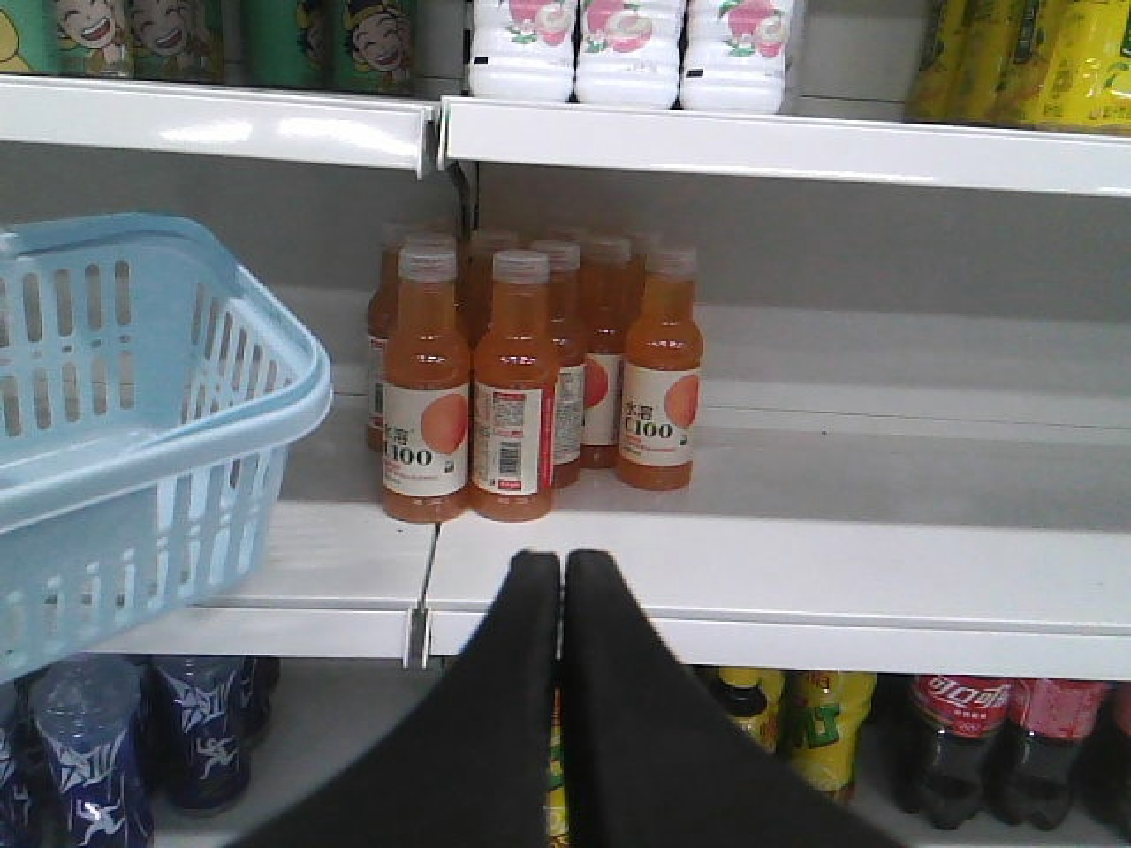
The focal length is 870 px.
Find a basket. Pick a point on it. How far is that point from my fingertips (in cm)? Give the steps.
Where the fingertips would meet: pixel (562, 615), depth ≈ 12.0 cm
Basket: pixel (163, 380), depth ≈ 59.5 cm
Forward = object depth - fingertip depth = 59.5 - 12.0 = 47.5 cm
Right of the fingertips ≈ -26.9 cm
Down from the fingertips ≈ -4.2 cm
Distance = √(forward² + right² + down²) = √(47.5² + (-26.9)² + (-4.2)²) = 54.7 cm
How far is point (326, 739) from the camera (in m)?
0.85
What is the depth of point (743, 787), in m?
0.07
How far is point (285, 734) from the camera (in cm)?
85.6
